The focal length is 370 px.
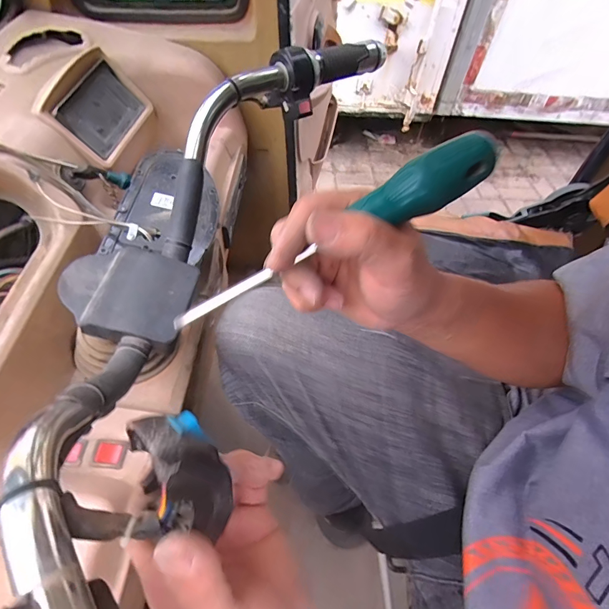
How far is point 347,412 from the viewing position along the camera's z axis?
369 millimetres

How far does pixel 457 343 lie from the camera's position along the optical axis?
0.934 ft

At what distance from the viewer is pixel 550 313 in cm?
30.2

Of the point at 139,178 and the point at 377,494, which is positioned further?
the point at 139,178

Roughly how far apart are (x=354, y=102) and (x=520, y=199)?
0.874 m

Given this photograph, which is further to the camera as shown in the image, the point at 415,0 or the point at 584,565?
the point at 415,0

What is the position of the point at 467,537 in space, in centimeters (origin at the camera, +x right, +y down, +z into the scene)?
(13.3, 19.0, 30.3)

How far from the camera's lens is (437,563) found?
0.327 meters

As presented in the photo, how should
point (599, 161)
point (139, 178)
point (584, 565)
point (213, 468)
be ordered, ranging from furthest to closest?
1. point (599, 161)
2. point (139, 178)
3. point (584, 565)
4. point (213, 468)

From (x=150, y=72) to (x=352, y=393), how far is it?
54.0cm

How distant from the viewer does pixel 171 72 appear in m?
0.548

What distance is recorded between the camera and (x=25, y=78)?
47.4 cm

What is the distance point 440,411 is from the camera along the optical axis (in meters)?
0.366

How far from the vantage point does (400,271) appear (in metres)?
0.193

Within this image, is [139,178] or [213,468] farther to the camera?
[139,178]

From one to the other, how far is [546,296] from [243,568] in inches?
12.11

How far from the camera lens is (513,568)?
0.959 ft

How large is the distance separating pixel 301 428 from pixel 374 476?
0.083m

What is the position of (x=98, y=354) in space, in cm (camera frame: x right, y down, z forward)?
(-21.1, 5.2, 38.3)

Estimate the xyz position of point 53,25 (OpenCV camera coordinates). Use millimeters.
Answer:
(-352, -391, 523)

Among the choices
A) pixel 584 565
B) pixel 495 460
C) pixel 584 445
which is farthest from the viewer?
pixel 495 460

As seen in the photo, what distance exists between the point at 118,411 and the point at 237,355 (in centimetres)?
14.6
